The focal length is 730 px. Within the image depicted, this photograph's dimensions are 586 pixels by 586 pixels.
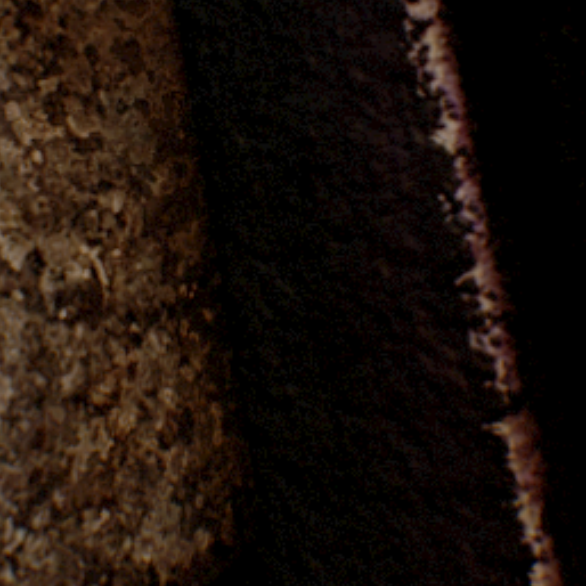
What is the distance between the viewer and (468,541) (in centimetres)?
78

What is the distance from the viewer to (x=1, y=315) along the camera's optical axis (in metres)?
0.60

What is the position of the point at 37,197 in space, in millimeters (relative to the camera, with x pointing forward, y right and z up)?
(634, -229, 87)

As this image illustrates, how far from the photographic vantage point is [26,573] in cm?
62

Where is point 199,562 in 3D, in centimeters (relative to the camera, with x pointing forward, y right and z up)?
(80, -10, -26)

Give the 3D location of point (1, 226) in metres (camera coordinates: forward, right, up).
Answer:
(0.60, -0.25, 0.06)

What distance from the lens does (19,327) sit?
0.62 m

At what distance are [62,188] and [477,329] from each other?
414 mm

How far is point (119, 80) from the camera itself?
732 millimetres

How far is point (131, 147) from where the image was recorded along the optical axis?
74cm

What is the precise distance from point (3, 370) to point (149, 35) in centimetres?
40

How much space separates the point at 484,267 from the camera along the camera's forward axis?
28.3 inches

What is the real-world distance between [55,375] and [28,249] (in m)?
0.11

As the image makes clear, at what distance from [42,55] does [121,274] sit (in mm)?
227

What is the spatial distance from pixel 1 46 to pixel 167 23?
253 mm

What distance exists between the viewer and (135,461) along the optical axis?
73cm

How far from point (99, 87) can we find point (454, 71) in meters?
0.36

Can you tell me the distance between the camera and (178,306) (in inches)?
31.4
